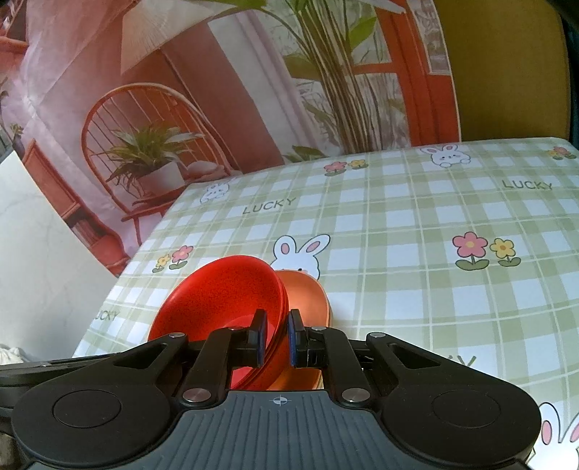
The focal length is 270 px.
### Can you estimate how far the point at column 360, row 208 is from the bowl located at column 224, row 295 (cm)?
23.2

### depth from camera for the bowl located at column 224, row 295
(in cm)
21.0

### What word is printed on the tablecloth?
"LUCKY".

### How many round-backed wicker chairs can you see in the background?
There is one round-backed wicker chair.

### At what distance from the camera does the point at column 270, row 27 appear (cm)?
35.6

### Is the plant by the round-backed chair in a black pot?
No, the pot is white.

